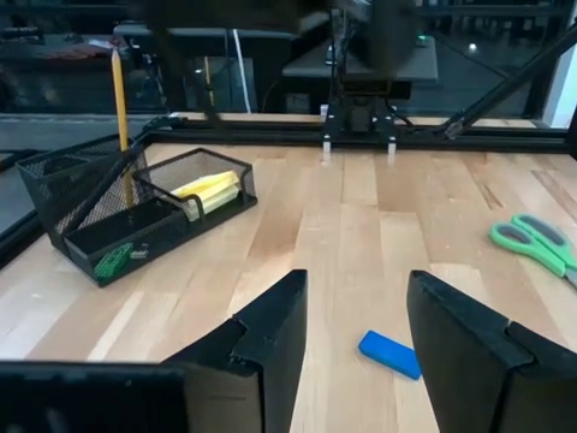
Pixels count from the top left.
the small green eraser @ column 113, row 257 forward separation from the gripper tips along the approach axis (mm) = 236
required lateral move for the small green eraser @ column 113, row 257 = left
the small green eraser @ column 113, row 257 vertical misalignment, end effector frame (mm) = 104 down
